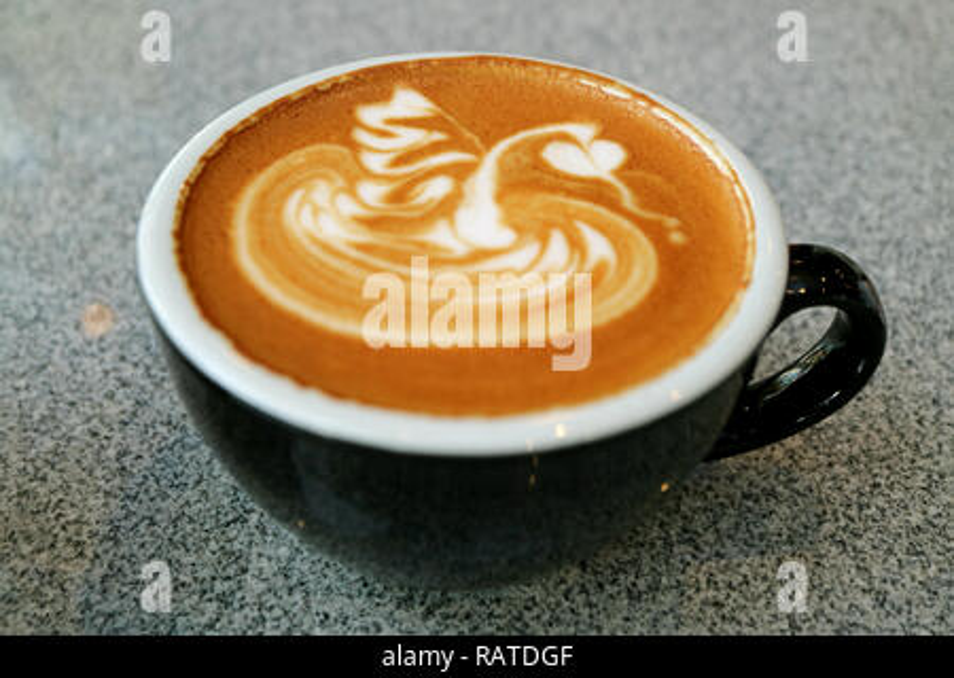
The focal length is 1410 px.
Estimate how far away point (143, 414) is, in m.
0.291
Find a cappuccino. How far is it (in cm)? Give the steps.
Position in the image: (486, 223)
Edge pixels: (177, 232), (753, 236)
Apparent size = sqrt((753 - 177)^2 + (236 - 232)^2) = 576 px
Real size ≈ 10.1 cm
Depth = focal length * real size / apparent size = 1410 * 10.1 / 576 = 24.7 cm
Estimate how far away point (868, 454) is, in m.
0.285
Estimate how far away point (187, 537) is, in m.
0.266
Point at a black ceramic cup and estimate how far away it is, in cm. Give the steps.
Position in the image: (507, 462)
Edge pixels: (202, 431), (870, 373)
Apparent size = sqrt((870 - 202)^2 + (431 - 373)^2) = 671 px
Real size ≈ 10.5 cm
Depth = focal length * real size / apparent size = 1410 * 10.5 / 671 = 22.1 cm
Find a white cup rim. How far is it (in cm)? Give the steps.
Position in the image: (454, 429)
Edge pixels: (149, 301), (766, 333)
Apparent size = sqrt((766 - 149)^2 + (333 - 301)^2) = 618 px
Real size ≈ 9.5 cm
Depth = focal length * real size / apparent size = 1410 * 9.5 / 618 = 21.7 cm
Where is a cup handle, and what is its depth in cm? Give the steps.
Position in the image: (819, 361)
Edge pixels: (728, 456), (859, 268)
Apparent size = sqrt((859 - 728)^2 + (456 - 268)^2) = 229 px
Real size ≈ 4.2 cm
Depth = focal length * real size / apparent size = 1410 * 4.2 / 229 = 25.9 cm
